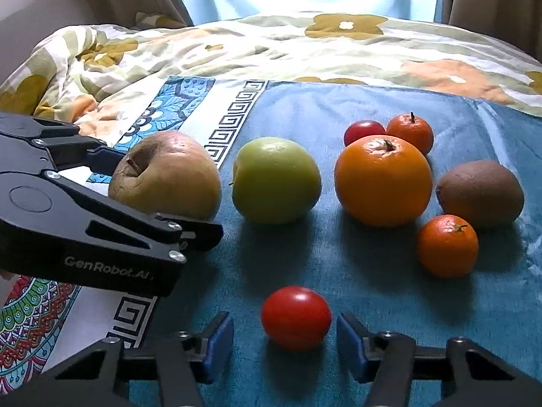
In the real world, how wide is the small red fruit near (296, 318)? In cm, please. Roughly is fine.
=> My estimate is 3 centimetres.
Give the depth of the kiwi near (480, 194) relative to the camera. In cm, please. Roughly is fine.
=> It's roughly 18 centimetres from the lens.
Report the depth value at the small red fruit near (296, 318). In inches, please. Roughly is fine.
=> Estimated at 6 inches.
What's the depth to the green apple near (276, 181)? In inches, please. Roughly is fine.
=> The depth is 7 inches.
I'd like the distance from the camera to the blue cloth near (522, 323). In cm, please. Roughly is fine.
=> That's 15 centimetres.
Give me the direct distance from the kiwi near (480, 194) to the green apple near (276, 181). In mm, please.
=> About 126 millimetres.
